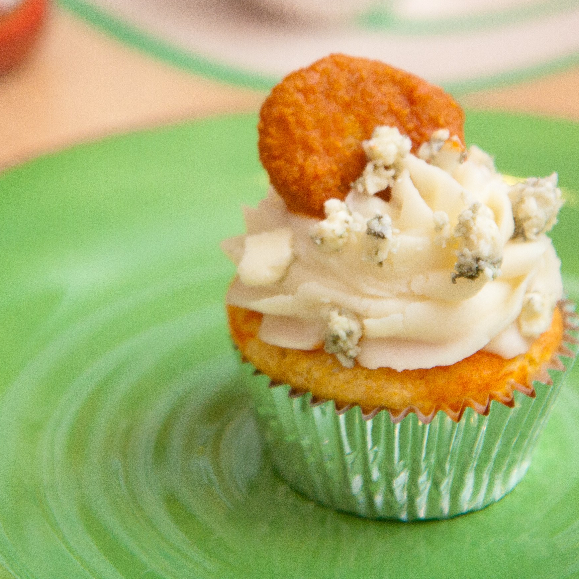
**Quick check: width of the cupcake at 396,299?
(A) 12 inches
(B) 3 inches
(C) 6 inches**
(B)

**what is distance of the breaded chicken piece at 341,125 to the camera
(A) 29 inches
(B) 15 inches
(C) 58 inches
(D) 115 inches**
(B)

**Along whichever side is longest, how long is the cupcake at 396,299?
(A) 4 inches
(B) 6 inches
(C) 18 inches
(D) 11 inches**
(A)

